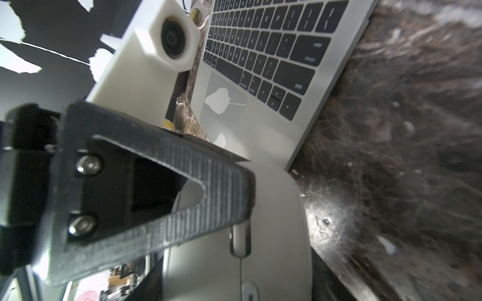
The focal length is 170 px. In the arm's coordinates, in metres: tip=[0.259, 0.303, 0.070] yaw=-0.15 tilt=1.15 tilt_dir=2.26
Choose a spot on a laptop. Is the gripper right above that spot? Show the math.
Laptop: at (278, 47)
Going straight down, the gripper lands at: (239, 251)
Offset right in the picture ≈ -0.005 m (measured in the arm's xy plane; from this camera angle, the point appears right of the landing spot)
Offset up in the picture ≈ 0.144 m
Picture right, in the arm's axes = (cos(yaw), sin(yaw)) = (cos(-0.15), sin(-0.15)) = (0.989, -0.149)
Picture up, in the arm's axes = (-sin(yaw), cos(yaw)) = (0.149, 0.989)
Move = offset right × picture right + offset up × picture up = -0.005 × (0.989, -0.149) + 0.144 × (0.149, 0.989) = (0.017, 0.143) m
Goal = tip + move = (0.259, 0.303) + (0.017, 0.143) = (0.276, 0.446) m
Length of the move = √(0.017² + 0.143²) = 0.144 m
Lined up (within 0.02 m)? 0.144 ≥ 0.02, so no
